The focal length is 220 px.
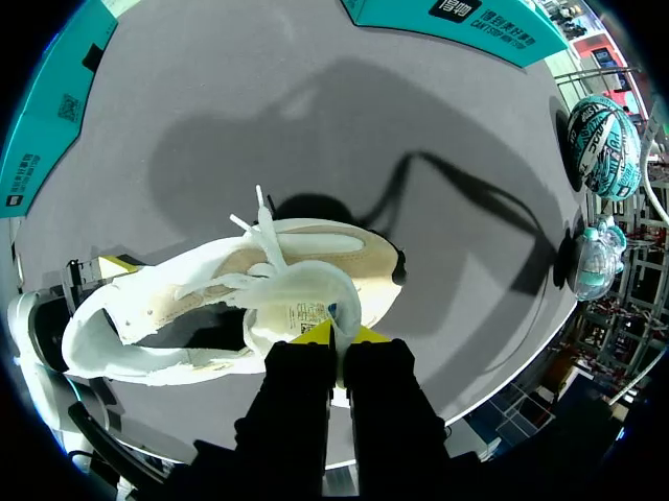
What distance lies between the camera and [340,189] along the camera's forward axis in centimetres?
18.5

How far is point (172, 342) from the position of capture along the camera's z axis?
0.17 m

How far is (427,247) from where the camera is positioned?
206 mm

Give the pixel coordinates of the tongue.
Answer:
[298,313]

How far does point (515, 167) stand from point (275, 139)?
0.996ft

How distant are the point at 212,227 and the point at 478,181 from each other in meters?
0.28

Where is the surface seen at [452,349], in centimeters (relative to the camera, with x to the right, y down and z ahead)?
(14.4, 13.9, 23.2)

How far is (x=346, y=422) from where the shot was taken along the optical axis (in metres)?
0.22

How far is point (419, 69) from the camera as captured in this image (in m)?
0.18

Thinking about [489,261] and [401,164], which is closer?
[401,164]

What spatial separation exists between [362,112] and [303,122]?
0.06 metres

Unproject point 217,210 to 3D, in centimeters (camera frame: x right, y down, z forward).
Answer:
(-10.3, -2.6, 16.8)

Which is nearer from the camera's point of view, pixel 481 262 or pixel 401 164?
pixel 401 164

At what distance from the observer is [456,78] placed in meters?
0.19

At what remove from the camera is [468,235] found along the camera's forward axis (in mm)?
215

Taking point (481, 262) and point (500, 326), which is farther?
point (500, 326)

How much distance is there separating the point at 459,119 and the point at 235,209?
9.92 inches

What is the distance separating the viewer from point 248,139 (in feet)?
0.54
